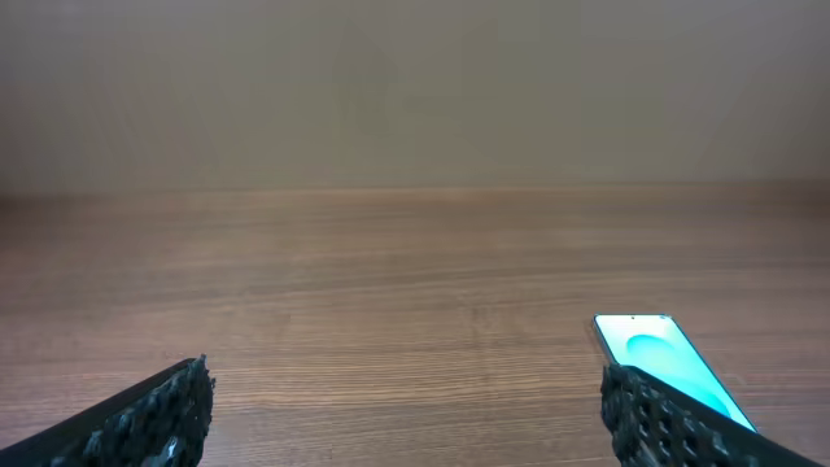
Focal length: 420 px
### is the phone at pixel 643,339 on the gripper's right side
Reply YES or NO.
YES

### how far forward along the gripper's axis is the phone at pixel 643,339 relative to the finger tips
Around 19.8 cm to go.

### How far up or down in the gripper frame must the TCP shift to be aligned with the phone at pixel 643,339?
It's 15.4 cm down.

